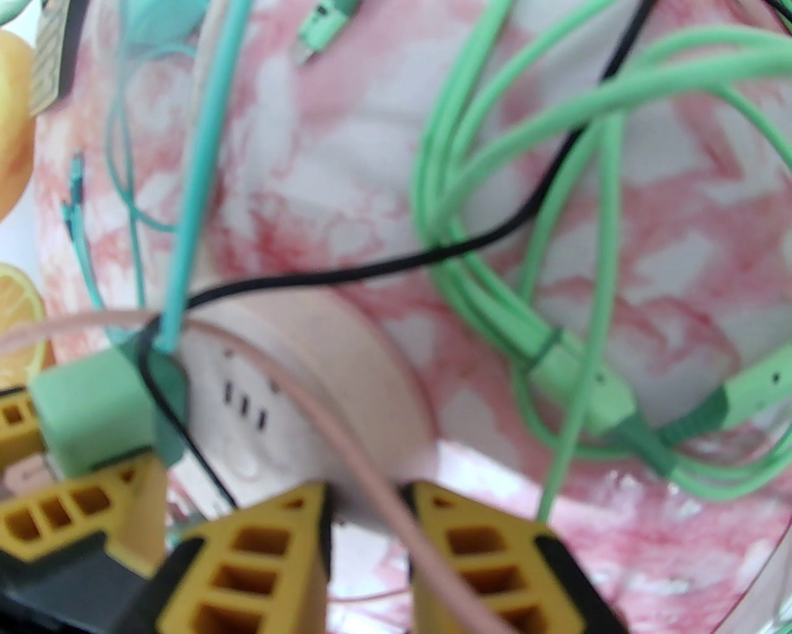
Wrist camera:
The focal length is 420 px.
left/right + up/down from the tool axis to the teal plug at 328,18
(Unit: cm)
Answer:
Left: 1.3 centimetres; up: 10.9 centimetres.
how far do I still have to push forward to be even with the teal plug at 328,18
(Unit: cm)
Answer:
5.2 centimetres.
